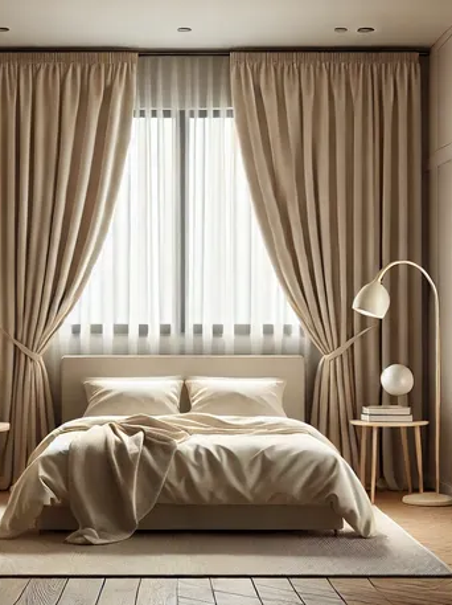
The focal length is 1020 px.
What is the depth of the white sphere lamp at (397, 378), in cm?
649.2
